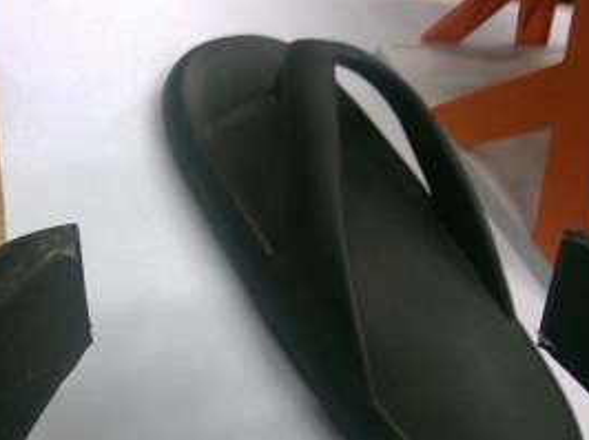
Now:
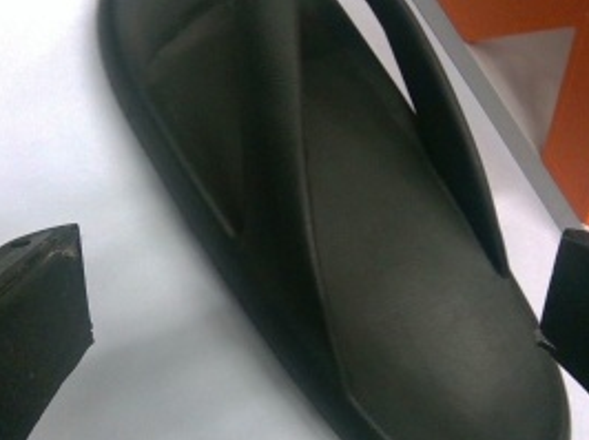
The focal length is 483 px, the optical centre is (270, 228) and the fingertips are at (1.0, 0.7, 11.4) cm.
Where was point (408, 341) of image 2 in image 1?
[428, 365]
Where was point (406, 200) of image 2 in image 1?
[421, 250]
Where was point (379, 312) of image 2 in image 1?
[400, 338]
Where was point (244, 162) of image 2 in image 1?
[286, 192]
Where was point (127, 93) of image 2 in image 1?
[185, 145]
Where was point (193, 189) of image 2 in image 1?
[238, 214]
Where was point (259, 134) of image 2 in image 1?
[301, 169]
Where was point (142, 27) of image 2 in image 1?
[202, 103]
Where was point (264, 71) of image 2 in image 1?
[307, 124]
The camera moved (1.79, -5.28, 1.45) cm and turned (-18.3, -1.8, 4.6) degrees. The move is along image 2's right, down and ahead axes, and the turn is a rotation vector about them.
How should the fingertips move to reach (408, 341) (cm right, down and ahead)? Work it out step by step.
Match in image 1: (428, 365)
Lens distortion: small
Corrected for the turn = (428, 365) rotated by (18.3, 1.8, -4.6) degrees = (444, 195)
Disparity in y = 195 - 341 = -146 px
Pixels from centre = 195 - 228 = -33 px
Depth = (focal length * move down - pixels from centre * move ahead) / disparity = (483 * (-5.28) - (-33) * 1.45) / (-146) = (-2550.24 - (-47.85)) / (-146) = -2502.39 / (-146) = 17.1 cm
Right of the camera = (x - centre x) * depth / focal length = (408 - 270) * 17.1 / 483 = 4.9 cm
Down from the camera = (y - centre y) * depth / focal length = (341 - 228) * 17.1 / 483 = 4.0 cm
From the fingertips = (right, down, depth) - fingertips = (4.9, 4.0, 17.1) - (1.0, 0.7, 11.4) = (3.9, 3.3, 5.7) cm
Between the fingers? no
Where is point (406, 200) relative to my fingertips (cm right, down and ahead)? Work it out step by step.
Match in image 1: (421, 250)
Lens distortion: small
Corrected for the turn = (421, 250) rotated by (18.3, 1.8, -4.6) degrees = (440, 78)
Disparity in y = 78 - 200 = -122 px
Pixels from centre = 78 - 228 = -150 px
Depth = (focal length * move down - pixels from centre * move ahead) / disparity = (483 * (-5.28) - (-150) * 1.45) / (-122) = (-2550.24 - (-217.5)) / (-122) = -2332.74 / (-122) = 19.1 cm
Right of the camera = (x - centre x) * depth / focal length = (406 - 270) * 19.1 / 483 = 5.4 cm
Down from the camera = (y - centre y) * depth / focal length = (200 - 228) * 19.1 / 483 = -1.1 cm
From the fingertips = (right, down, depth) - fingertips = (5.4, -1.1, 19.1) - (1.0, 0.7, 11.4) = (4.4, -1.8, 7.7) cm
Between the fingers? no
